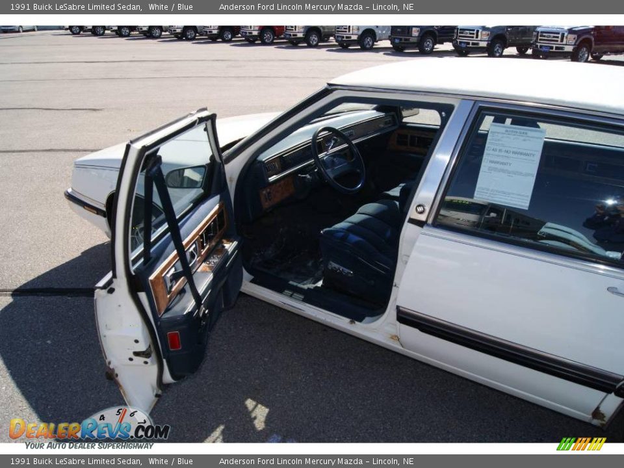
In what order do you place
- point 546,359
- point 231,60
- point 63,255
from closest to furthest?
point 546,359, point 63,255, point 231,60

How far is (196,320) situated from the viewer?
7.23ft

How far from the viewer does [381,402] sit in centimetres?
262

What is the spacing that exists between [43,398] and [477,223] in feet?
8.29

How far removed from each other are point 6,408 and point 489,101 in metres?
2.98

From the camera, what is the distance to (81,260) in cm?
403

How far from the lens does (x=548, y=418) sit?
2.55 m

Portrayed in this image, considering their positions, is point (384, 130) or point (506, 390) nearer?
point (506, 390)

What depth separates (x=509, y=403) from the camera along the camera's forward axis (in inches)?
104

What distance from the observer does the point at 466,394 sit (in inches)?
106

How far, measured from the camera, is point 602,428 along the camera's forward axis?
206cm

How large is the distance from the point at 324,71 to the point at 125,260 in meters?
11.9

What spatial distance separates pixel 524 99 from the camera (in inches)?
80.6

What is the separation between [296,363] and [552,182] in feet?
5.75

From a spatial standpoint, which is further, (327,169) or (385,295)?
(327,169)

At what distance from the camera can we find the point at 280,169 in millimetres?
3371

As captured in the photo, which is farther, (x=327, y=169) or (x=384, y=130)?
(x=384, y=130)

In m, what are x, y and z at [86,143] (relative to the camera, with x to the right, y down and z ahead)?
(-3.45, -1.39, 7.20)

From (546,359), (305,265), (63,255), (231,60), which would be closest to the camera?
(546,359)

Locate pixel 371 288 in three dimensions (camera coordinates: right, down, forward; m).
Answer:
(0.35, 0.32, 2.74)

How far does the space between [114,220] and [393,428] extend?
1.72m

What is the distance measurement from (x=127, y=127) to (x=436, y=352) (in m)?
7.26

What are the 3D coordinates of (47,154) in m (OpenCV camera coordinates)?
(-3.78, -1.14, 6.72)
